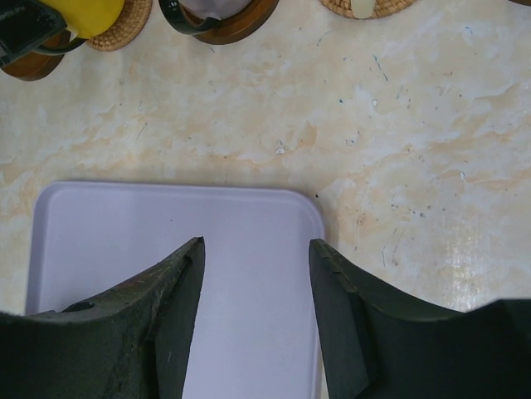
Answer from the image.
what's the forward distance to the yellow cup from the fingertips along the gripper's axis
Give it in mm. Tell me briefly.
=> The yellow cup: 227 millimetres.
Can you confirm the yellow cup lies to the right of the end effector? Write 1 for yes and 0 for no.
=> 0
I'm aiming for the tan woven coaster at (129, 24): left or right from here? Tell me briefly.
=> For the tan woven coaster at (129, 24), it's left.
